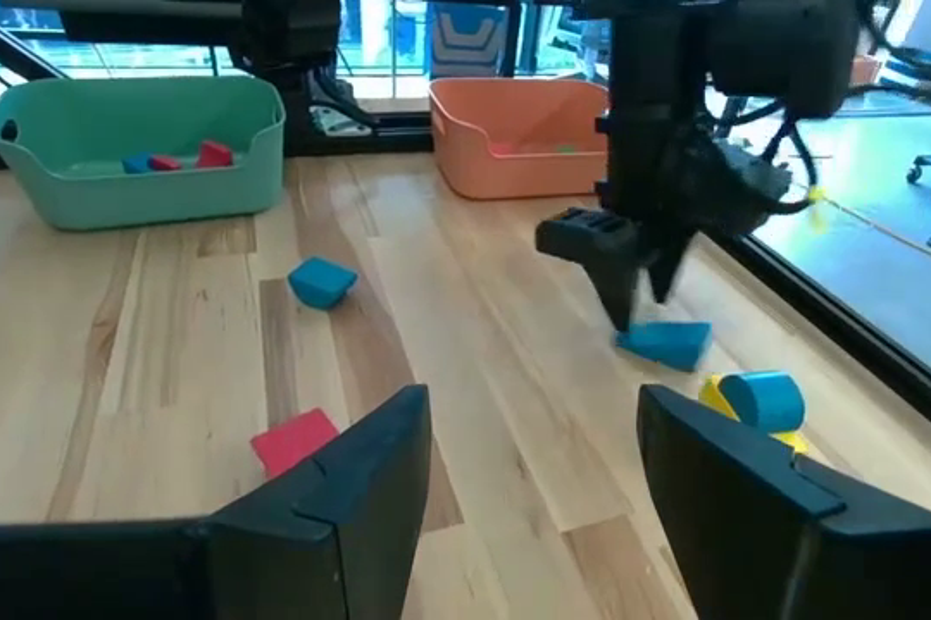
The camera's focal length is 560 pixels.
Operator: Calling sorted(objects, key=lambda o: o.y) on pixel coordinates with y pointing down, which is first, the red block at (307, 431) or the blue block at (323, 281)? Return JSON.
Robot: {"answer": "the blue block"}
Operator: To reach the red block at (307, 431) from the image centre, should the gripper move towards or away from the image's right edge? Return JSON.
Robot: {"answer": "away from"}
